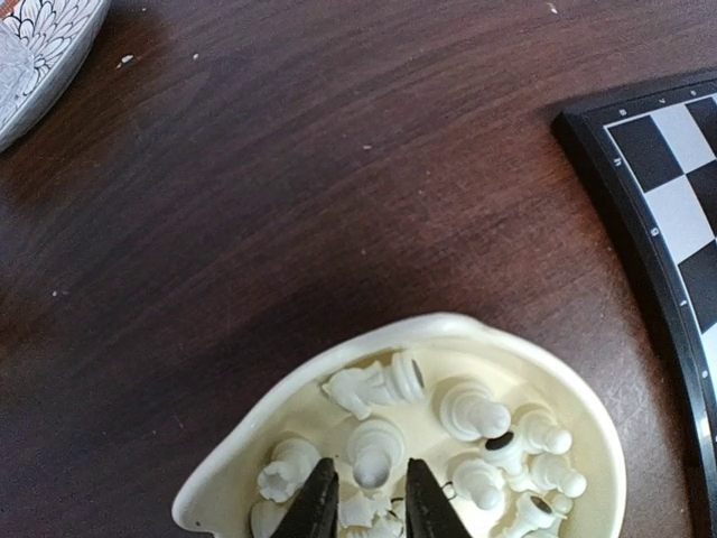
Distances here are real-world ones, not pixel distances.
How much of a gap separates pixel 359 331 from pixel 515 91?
12.8cm

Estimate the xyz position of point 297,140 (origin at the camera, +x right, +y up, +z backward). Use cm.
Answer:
(-3.0, 5.9, -15.0)

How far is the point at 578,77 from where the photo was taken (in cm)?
15.0

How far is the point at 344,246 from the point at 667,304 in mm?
130

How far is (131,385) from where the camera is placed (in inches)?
5.39

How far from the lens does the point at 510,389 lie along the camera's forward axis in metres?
0.121

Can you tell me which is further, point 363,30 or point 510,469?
point 363,30

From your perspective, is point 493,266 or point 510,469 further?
point 493,266

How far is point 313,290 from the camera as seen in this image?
140 millimetres

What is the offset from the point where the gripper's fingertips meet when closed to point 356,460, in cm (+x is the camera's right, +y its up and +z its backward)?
(-0.5, -0.6, -2.0)

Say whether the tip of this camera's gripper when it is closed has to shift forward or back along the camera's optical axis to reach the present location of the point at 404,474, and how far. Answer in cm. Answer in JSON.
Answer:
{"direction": "forward", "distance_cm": 2.4}

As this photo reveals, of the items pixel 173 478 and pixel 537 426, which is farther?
pixel 173 478

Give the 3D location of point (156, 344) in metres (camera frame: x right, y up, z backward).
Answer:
(-0.089, -0.027, -0.139)

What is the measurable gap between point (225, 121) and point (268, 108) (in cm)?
2.1

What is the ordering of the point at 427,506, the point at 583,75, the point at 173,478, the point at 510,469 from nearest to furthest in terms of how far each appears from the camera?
the point at 427,506
the point at 510,469
the point at 173,478
the point at 583,75

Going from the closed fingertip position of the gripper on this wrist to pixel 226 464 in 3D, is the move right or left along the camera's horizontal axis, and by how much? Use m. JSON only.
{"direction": "left", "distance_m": 0.038}

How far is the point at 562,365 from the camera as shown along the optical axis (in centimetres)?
9.4

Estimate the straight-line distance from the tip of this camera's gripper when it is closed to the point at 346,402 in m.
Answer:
0.029

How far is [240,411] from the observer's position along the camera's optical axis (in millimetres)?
133

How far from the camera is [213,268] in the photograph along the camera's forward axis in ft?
0.470

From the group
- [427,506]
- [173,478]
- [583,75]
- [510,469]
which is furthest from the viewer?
[583,75]

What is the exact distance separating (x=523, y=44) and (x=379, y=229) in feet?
0.411

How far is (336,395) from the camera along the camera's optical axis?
11.9 cm

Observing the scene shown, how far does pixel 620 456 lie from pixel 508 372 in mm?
48

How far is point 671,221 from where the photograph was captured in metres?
0.120

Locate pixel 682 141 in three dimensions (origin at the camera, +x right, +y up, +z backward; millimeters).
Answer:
(146, 64, -125)

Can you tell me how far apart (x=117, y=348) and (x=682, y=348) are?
0.237 m
